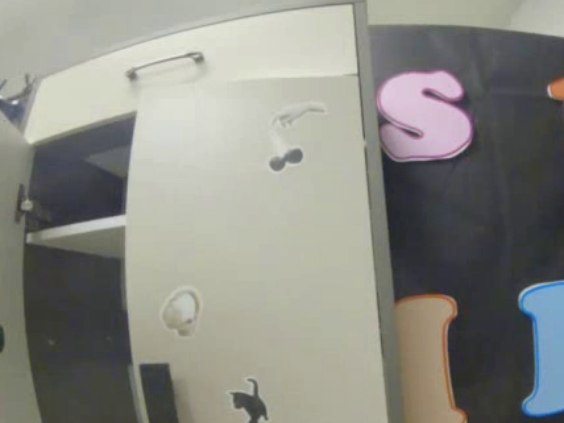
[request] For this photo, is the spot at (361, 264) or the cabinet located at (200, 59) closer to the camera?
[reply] I'd say the spot at (361, 264).
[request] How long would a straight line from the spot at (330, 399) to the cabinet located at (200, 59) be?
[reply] Straight line: 50.7cm.
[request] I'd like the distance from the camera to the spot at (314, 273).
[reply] The spot at (314, 273) sits about 41.0cm away.
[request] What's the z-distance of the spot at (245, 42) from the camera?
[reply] Roughly 55.0cm from the viewpoint.
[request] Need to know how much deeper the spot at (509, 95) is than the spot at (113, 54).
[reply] by 20.5cm
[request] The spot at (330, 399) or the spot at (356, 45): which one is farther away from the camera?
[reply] That would be the spot at (356, 45).
